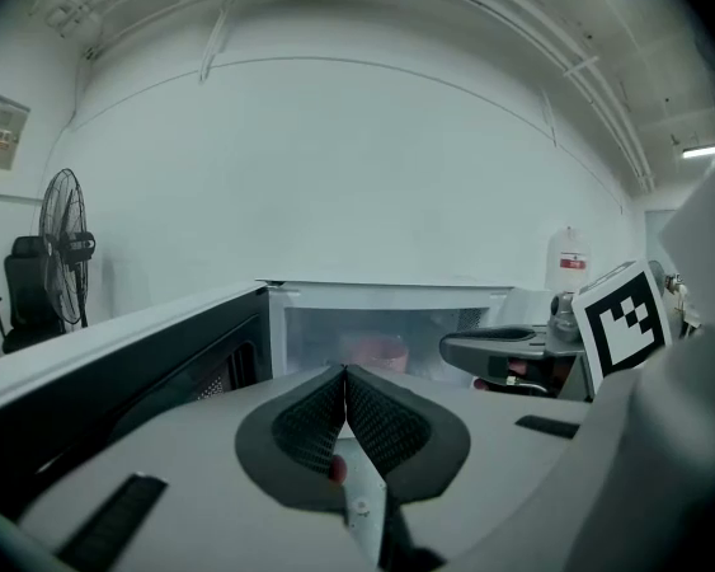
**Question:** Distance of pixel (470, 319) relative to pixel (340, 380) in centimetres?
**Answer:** Roughly 25.7 centimetres

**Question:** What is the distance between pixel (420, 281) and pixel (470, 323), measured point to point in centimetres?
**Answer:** Roughly 13.6 centimetres

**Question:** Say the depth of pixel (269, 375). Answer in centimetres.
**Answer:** Roughly 18.4 centimetres

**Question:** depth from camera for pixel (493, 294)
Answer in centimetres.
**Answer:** Roughly 24.4 centimetres

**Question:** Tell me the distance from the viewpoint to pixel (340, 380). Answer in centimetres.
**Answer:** Roughly 10.0 centimetres

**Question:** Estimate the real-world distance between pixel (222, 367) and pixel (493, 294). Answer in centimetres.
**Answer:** Roughly 31.9 centimetres

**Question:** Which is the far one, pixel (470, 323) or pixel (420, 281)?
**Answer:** Pixel (470, 323)

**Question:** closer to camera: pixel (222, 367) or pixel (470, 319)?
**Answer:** Pixel (222, 367)

